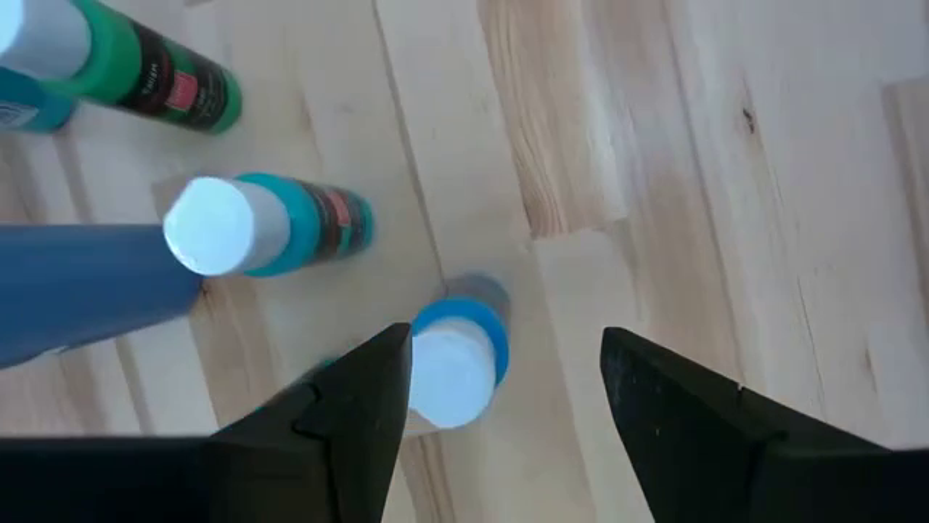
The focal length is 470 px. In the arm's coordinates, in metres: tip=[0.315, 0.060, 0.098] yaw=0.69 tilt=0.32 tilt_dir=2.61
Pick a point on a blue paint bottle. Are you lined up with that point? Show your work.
Blue paint bottle: at (453, 363)
Spot straight below the gripper: (514, 289)
Error right in the picture ≈ -0.015 m
Error up in the picture ≈ -0.009 m
Picture right, in the arm's axes = (cos(yaw), sin(yaw)) = (cos(0.69), sin(0.69)) = (0.771, 0.637)
Picture up, in the arm's axes = (-sin(yaw), cos(yaw)) = (-0.637, 0.771)
Move = error right × picture right + error up × picture up = -0.015 × (0.771, 0.637) + (-0.009) × (-0.637, 0.771) = (-0.006, -0.016) m
Goal = tip + move = (0.315, 0.060) + (-0.006, -0.016) = (0.309, 0.044) m
Distance to move = √((-0.006)² + (-0.016)²) = 0.017 m
Lined up (within 0.02 m)? 0.017 < 0.02, so yes
